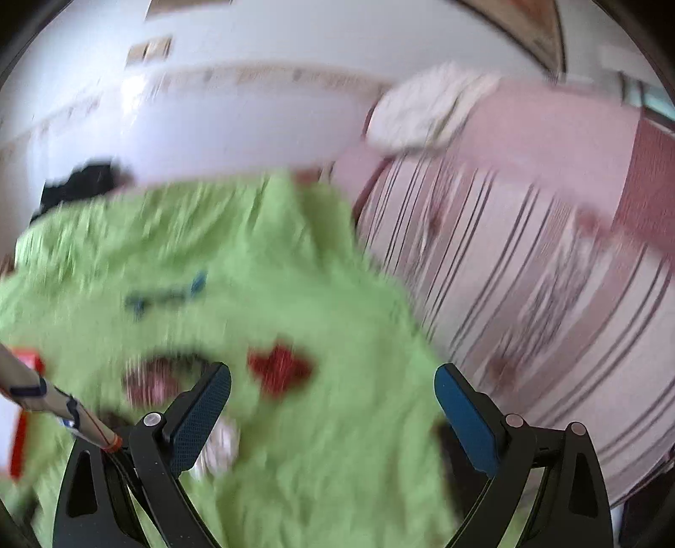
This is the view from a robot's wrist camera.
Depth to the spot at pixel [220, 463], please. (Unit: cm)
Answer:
Approx. 20.1 cm.
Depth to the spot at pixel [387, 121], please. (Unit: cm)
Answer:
Approx. 52.3 cm.
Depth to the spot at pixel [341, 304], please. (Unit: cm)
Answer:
Approx. 47.1 cm.
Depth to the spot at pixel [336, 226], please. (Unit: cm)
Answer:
Approx. 63.3 cm.
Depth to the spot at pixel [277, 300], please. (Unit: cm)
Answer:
Approx. 46.9 cm.
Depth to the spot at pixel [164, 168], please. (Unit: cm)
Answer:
Approx. 70.0 cm.
